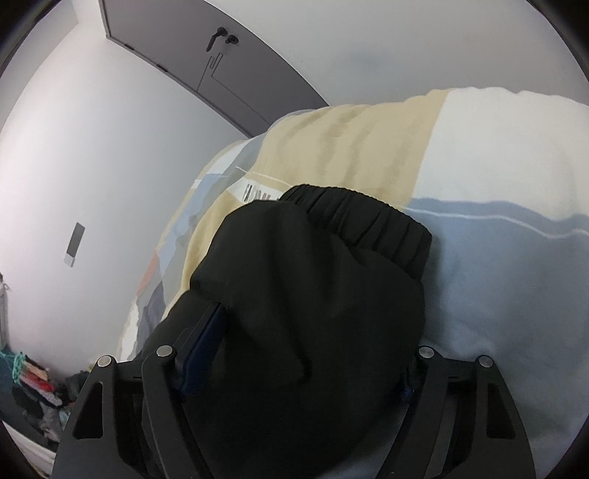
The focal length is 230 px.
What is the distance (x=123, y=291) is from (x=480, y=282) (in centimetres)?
182.1

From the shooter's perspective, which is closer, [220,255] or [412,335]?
[412,335]

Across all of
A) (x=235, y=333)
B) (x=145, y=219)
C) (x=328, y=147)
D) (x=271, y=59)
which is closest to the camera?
(x=235, y=333)

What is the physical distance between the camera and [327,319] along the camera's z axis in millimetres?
79

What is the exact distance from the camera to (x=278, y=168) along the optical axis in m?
0.21

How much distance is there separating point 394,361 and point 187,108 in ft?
5.45

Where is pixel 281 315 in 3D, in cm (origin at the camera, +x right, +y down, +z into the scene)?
(-0.4, 2.7, 8.5)

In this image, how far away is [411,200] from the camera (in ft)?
0.35

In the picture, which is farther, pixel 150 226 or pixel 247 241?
pixel 150 226

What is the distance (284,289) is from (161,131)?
1575 millimetres

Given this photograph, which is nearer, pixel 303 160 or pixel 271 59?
pixel 303 160

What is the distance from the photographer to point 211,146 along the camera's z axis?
1.37 metres

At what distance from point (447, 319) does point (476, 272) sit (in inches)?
0.88

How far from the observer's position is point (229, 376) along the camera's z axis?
0.08 m

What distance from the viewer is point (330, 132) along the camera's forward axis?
7.23 inches

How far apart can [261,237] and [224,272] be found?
0.081ft

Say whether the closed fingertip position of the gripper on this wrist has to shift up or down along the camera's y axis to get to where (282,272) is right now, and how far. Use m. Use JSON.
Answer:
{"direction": "up", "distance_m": 0.026}

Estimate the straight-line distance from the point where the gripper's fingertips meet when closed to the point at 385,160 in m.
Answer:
0.11

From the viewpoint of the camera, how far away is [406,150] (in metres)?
0.12

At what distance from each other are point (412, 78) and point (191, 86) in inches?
52.53

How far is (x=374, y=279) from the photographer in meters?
0.08

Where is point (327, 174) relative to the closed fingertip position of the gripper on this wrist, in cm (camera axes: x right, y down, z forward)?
(2.4, -9.0, 3.1)

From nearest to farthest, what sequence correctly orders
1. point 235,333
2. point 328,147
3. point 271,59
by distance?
point 235,333 < point 328,147 < point 271,59

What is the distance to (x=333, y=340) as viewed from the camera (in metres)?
0.07

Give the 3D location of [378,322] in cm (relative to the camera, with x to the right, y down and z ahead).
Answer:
(3.1, 2.7, 7.4)

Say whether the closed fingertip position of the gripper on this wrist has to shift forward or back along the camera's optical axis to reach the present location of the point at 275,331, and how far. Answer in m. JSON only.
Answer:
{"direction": "back", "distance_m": 0.047}

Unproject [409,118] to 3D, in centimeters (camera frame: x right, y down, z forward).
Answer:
(8.8, -9.7, 13.6)
